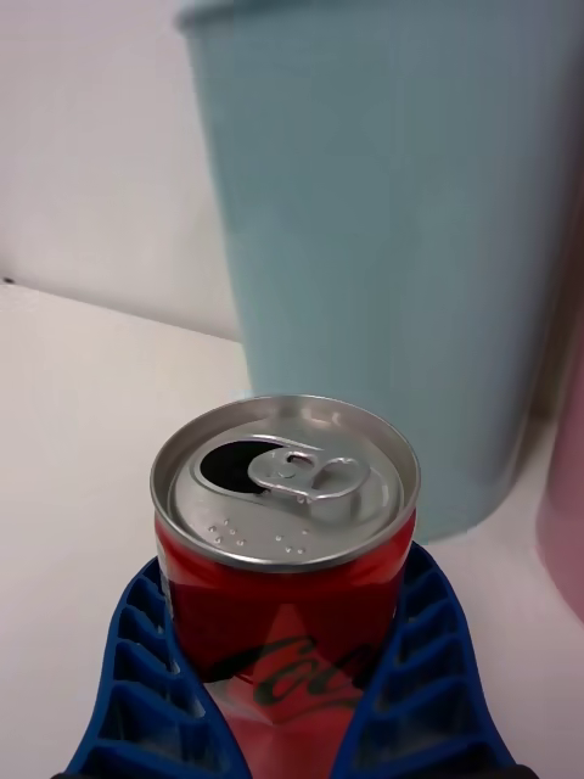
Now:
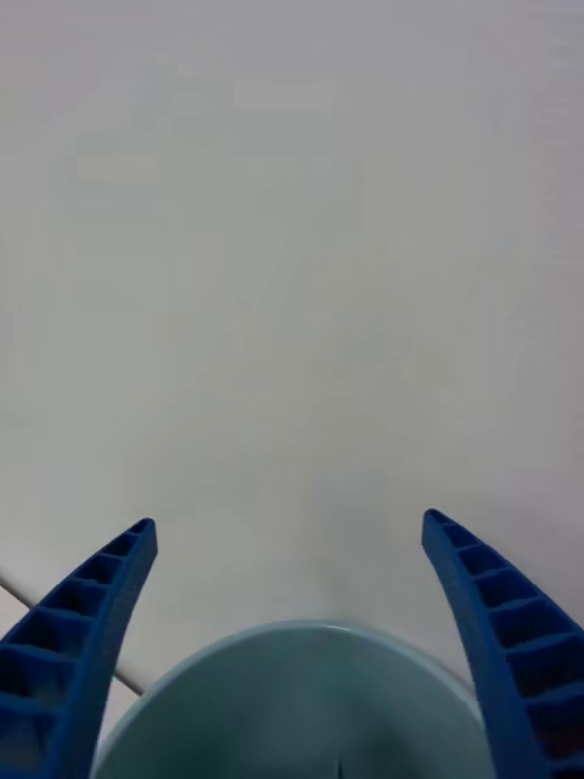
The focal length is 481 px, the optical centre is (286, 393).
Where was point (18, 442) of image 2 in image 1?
[57, 23]
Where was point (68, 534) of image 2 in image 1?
[112, 136]
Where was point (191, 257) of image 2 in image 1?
out of view
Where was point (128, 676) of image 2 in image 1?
[170, 301]
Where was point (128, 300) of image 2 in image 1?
out of view
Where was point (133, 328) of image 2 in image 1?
out of view
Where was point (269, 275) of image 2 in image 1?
out of view
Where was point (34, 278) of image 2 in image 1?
out of view
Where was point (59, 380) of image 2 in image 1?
out of view
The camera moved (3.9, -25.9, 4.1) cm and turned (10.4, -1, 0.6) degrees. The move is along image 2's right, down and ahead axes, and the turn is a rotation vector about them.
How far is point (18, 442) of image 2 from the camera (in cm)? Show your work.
Same point in image 1: (57, 23)
Lens distortion: too large to triangulate
Depth by eye ≈ 38.4 cm
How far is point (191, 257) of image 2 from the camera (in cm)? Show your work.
Same point in image 1: out of view, so can't triangulate
Depth by eye ≈ 20.2 cm
